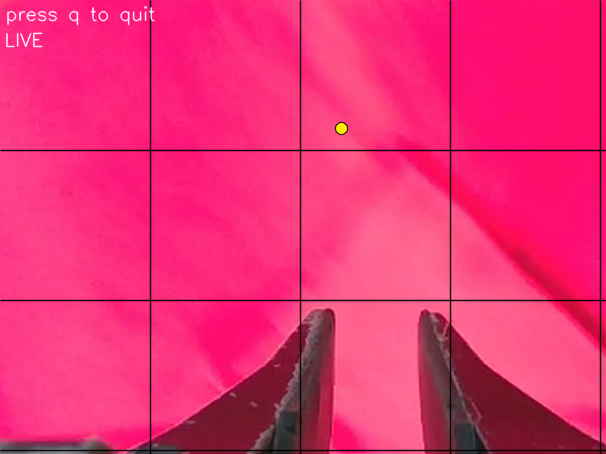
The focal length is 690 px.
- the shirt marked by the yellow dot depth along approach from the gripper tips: 16.3 centimetres.
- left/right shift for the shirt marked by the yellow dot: 1.7 centimetres left.
